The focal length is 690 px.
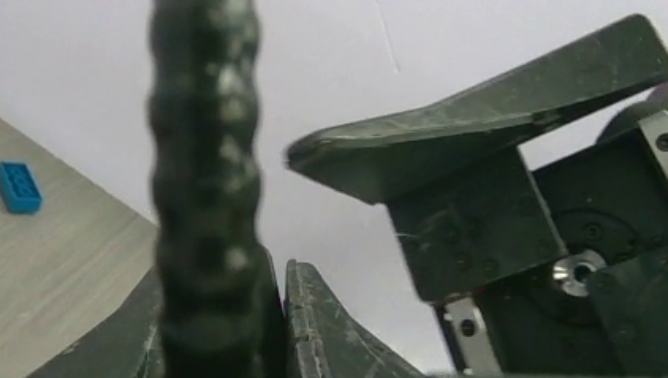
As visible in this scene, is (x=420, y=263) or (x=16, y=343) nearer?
(x=420, y=263)

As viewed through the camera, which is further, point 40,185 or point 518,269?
point 40,185

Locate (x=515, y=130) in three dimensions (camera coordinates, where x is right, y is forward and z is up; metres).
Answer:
(0.052, 0.210, 0.017)

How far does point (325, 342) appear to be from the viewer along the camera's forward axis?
0.10 m

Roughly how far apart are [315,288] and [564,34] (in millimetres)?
632

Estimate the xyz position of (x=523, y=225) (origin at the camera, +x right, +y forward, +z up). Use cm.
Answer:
(6.0, 22.9, -1.2)

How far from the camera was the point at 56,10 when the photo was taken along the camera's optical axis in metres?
0.79

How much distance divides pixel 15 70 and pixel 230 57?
85.4cm

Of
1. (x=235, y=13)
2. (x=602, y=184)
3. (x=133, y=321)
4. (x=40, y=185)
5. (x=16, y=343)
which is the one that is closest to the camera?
(x=235, y=13)

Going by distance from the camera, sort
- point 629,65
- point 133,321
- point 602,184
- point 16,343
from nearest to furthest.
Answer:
point 133,321 < point 629,65 < point 602,184 < point 16,343

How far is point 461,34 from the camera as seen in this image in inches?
27.87

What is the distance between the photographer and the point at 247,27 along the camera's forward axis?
7.9cm

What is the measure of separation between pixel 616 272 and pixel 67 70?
2.435 feet

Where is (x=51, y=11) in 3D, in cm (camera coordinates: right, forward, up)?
(-34.2, 78.9, 21.5)

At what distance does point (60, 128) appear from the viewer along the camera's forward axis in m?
0.83

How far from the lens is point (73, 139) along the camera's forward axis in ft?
2.74

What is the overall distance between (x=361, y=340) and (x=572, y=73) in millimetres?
146

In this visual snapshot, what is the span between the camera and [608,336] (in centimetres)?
21.4

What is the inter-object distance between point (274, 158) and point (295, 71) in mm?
104

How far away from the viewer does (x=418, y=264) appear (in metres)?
0.24

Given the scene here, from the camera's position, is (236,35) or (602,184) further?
(602,184)

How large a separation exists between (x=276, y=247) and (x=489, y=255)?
2.003 feet

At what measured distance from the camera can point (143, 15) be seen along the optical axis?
2.516ft
